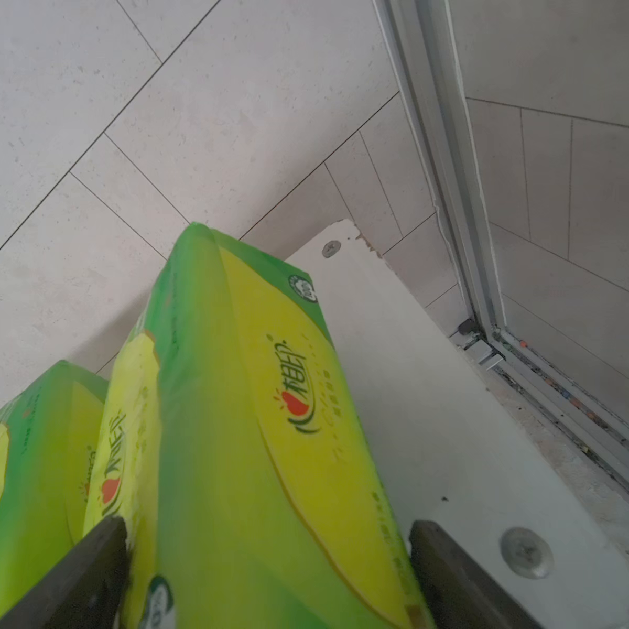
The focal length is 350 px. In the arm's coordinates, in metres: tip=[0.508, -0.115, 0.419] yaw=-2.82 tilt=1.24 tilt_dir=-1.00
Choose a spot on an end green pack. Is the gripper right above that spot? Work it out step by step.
End green pack: at (268, 409)
Where the gripper would land: (267, 533)
Gap right in the picture ≈ 0.014 m
Gap up in the picture ≈ 0.022 m
Picture right, in the arm's axes = (cos(yaw), sin(yaw)) = (cos(-2.82), sin(-2.82)) = (-0.949, -0.316)
Picture up, in the arm's axes = (-sin(yaw), cos(yaw)) = (0.316, -0.949)
Move = gap right · picture right + gap up · picture up = 0.014 · (-0.949, -0.316) + 0.022 · (0.316, -0.949) = (-0.006, -0.025) m
Goal = tip + move = (0.508, -0.115) + (-0.006, -0.025) = (0.502, -0.140) m
Length of the move = √((-0.006)² + (-0.025)²) = 0.026 m
Lined up (within 0.02 m)? 0.026 ≥ 0.02, so no
